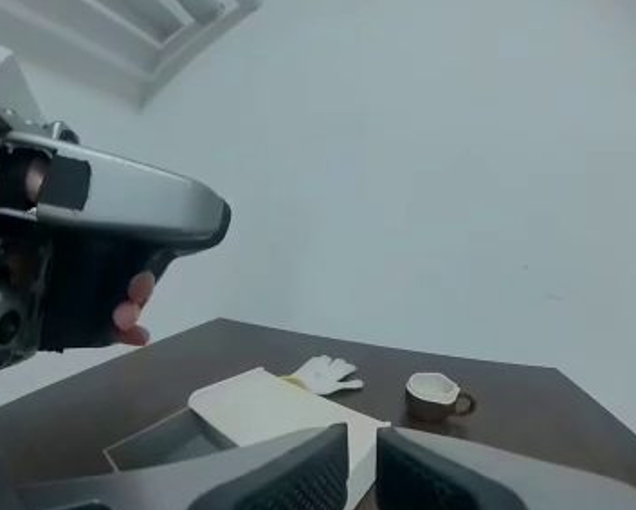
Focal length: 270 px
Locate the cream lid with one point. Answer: [256, 402]
